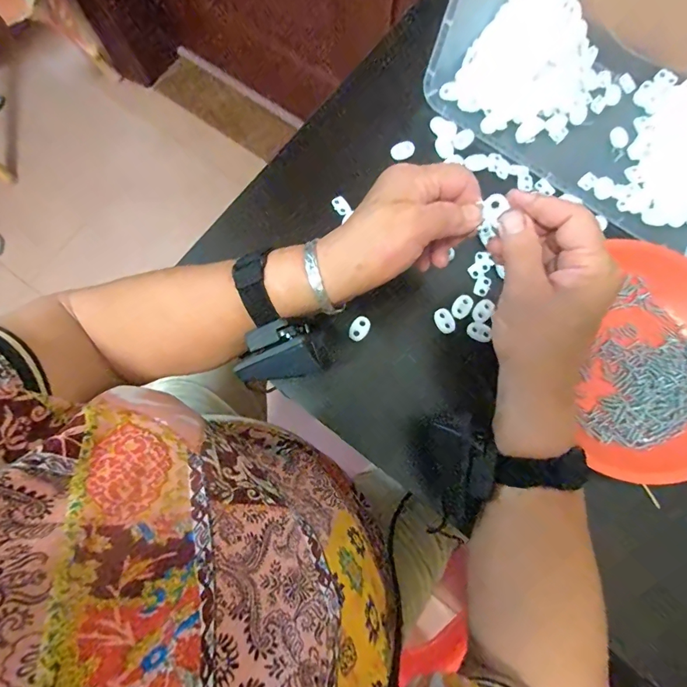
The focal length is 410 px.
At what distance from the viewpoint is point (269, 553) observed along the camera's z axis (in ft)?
0.775

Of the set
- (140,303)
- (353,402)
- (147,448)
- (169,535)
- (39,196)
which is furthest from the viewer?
(39,196)

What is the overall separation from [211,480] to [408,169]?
0.233 metres

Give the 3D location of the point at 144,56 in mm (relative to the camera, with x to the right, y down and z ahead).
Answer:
(-614, -883, 1251)

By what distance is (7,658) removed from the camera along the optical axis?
0.147 meters

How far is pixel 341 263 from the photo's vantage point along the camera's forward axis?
264 mm

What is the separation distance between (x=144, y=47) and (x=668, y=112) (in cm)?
141.4

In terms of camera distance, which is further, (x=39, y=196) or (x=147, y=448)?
(x=39, y=196)

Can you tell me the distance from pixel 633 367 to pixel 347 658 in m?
0.313

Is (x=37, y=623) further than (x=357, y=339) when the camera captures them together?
No

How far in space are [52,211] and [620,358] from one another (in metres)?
1.550

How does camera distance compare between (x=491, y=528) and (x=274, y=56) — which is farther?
(x=274, y=56)

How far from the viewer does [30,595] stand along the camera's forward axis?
165 millimetres

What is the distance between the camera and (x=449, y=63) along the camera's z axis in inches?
15.14

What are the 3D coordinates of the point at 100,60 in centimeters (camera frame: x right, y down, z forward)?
(-72.8, -84.5, 121.4)

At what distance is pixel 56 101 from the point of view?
4.128 ft

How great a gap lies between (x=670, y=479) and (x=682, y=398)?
72mm

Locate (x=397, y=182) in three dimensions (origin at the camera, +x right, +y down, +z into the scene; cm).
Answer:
(3.4, -10.0, 25.3)

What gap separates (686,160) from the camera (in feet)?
1.237

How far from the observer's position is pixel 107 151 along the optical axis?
49.99 inches

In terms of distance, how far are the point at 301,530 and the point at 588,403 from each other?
0.257m

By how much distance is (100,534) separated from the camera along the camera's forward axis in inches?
7.84

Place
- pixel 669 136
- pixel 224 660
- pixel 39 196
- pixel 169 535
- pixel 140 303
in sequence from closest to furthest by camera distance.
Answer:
pixel 224 660 < pixel 169 535 < pixel 140 303 < pixel 669 136 < pixel 39 196
